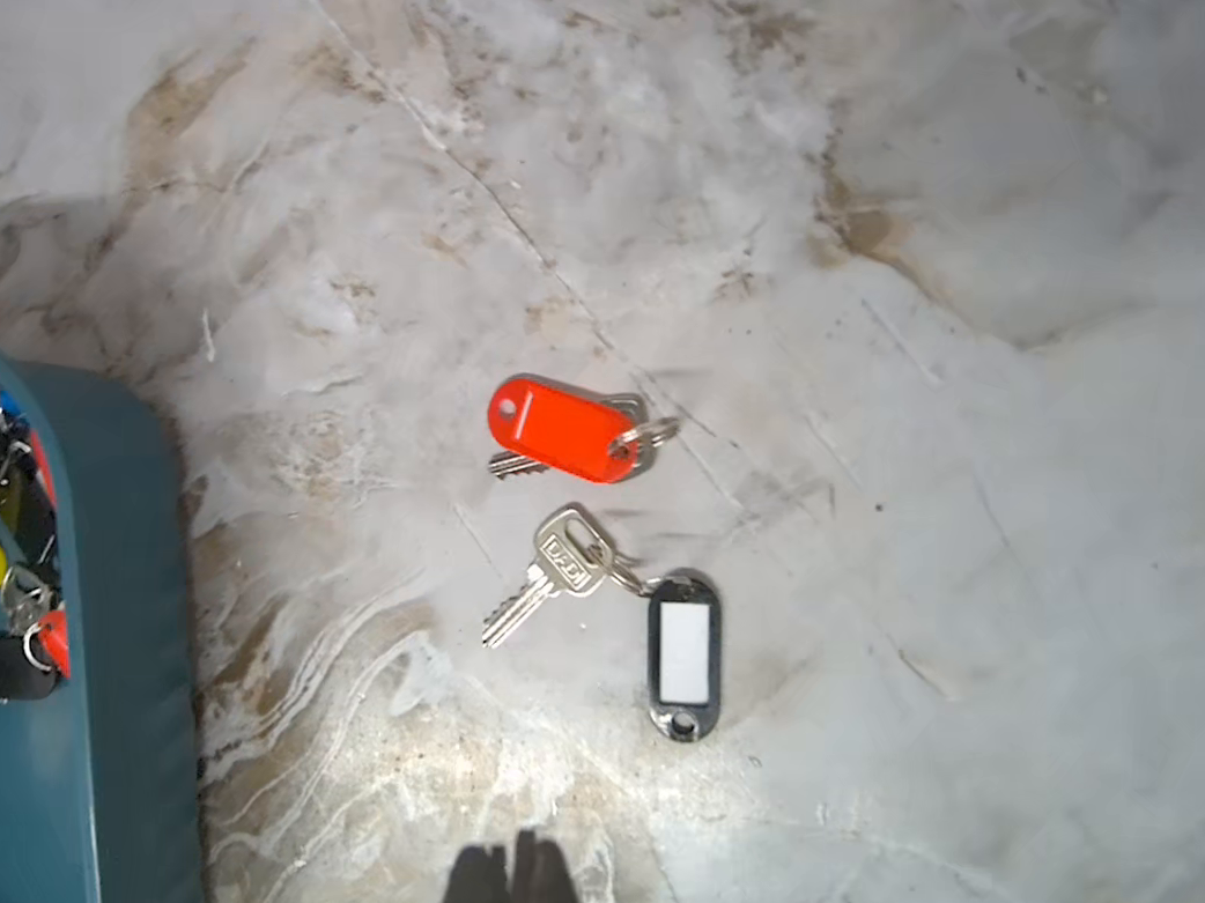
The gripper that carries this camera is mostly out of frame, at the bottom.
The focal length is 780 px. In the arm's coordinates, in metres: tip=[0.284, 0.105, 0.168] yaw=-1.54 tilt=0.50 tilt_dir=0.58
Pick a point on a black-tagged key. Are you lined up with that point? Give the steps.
Black-tagged key: pixel (686, 607)
Going straight down, the gripper lands at: (650, 600)
Gap right in the picture: about 0.011 m
Gap up in the picture: about -0.001 m
Picture right, in the arm's axes = (cos(yaw), sin(yaw)) = (cos(-1.54), sin(-1.54)) = (0.031, -1.000)
Picture up, in the arm's axes = (-sin(yaw), cos(yaw)) = (1.000, 0.031)
Move = gap right * picture right + gap up * picture up = 0.011 * (0.031, -1.000) + (-0.001) * (1.000, 0.031) = (-0.001, -0.011) m
Target = tip + move = (0.284, 0.105) + (-0.001, -0.011) = (0.283, 0.094) m
Length of the move = sqrt((-0.001)^2 + (-0.011)^2) = 0.011 m
Lined up (within 0.02 m)? 0.011 < 0.02, so yes
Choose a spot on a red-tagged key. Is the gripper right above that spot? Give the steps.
Red-tagged key: pixel (563, 429)
Going straight down, the gripper lands at: (650, 600)
Gap right in the picture: about -0.028 m
Gap up in the picture: about 0.049 m
Picture right, in the arm's axes = (cos(yaw), sin(yaw)) = (cos(-1.54), sin(-1.54)) = (0.031, -1.000)
Picture up, in the arm's axes = (-sin(yaw), cos(yaw)) = (1.000, 0.031)
Move = gap right * picture right + gap up * picture up = -0.028 * (0.031, -1.000) + 0.049 * (1.000, 0.031) = (0.048, 0.030) m
Target = tip + move = (0.284, 0.105) + (0.048, 0.030) = (0.332, 0.135) m
Length of the move = sqrt(0.048^2 + 0.030^2) = 0.057 m
Lined up (within 0.02 m)? 0.057 >= 0.02, so no
